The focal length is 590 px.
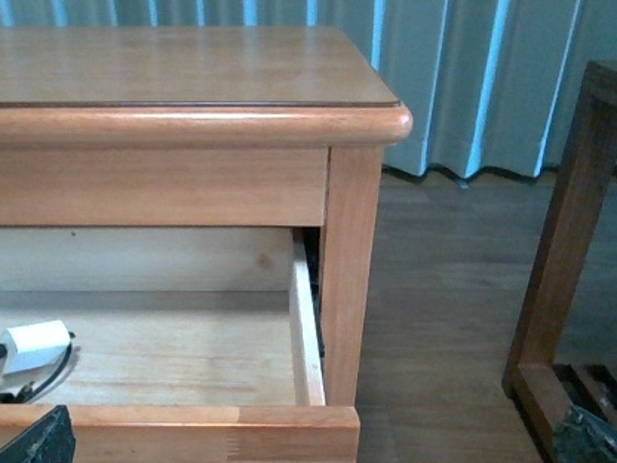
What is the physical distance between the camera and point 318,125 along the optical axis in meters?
0.400

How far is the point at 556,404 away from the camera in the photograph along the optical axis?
2.647 ft

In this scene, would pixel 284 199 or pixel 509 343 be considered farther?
pixel 509 343

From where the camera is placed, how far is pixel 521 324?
86.8 centimetres

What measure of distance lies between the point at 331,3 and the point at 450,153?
54.4 centimetres

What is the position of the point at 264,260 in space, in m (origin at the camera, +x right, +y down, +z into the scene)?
(-0.040, 0.027, 0.538)

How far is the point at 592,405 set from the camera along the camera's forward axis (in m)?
0.818

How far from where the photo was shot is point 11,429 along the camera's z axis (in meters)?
0.255

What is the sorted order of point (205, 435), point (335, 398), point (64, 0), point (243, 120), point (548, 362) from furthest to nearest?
point (64, 0)
point (548, 362)
point (335, 398)
point (243, 120)
point (205, 435)

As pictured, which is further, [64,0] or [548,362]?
[64,0]

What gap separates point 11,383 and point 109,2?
3.967 ft

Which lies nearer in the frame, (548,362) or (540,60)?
(548,362)

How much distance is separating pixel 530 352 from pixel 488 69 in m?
0.976

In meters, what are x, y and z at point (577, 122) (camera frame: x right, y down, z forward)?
(0.310, -0.124, 0.725)

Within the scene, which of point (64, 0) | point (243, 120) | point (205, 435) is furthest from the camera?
point (64, 0)

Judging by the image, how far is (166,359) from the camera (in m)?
0.458

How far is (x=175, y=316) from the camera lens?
50.9 cm

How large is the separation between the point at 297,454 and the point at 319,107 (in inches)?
8.98

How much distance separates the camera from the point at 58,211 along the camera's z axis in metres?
0.423

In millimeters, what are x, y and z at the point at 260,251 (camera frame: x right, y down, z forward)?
(-44, 19, 534)

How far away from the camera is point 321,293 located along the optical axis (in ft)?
1.549

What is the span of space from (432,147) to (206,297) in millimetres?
1368

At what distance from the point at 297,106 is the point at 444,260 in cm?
95.9
